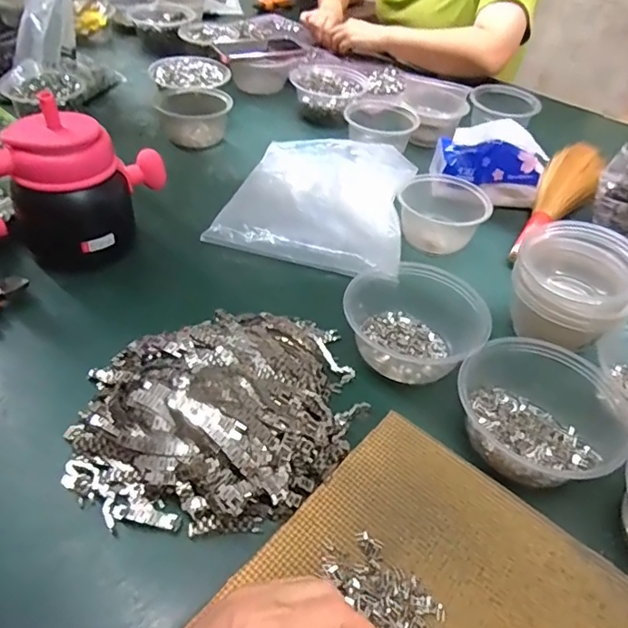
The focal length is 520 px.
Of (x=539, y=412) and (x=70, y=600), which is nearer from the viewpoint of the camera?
(x=70, y=600)

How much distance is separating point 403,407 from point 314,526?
15.6 centimetres

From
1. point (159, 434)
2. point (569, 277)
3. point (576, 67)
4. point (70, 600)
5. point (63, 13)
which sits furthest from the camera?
point (576, 67)

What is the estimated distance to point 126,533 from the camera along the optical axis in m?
0.378

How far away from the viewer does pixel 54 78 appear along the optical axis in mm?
774

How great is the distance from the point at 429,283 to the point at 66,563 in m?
0.448

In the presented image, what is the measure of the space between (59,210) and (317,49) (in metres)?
0.748

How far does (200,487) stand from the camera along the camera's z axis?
1.244ft

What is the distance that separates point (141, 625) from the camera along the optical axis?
0.334 metres

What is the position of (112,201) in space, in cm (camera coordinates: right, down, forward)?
(-21.8, -12.2, 56.4)

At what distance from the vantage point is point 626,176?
634mm

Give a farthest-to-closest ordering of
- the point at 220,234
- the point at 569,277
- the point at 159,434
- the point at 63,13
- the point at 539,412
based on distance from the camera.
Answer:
the point at 63,13 > the point at 220,234 > the point at 569,277 > the point at 539,412 > the point at 159,434

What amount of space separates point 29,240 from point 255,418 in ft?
1.169

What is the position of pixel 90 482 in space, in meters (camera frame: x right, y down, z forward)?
(-0.169, 0.127, 0.392)

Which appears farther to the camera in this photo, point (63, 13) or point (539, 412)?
point (63, 13)

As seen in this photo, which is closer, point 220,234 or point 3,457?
point 3,457

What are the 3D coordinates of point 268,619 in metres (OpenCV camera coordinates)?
(-0.022, 0.149, 0.254)

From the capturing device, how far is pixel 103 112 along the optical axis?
2.762ft

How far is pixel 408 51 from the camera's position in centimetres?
105.5

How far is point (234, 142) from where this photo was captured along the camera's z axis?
81.8cm

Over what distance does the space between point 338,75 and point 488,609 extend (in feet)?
3.000

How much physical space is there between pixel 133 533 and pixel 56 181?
34.3 centimetres

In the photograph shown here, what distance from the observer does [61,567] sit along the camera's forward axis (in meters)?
0.358
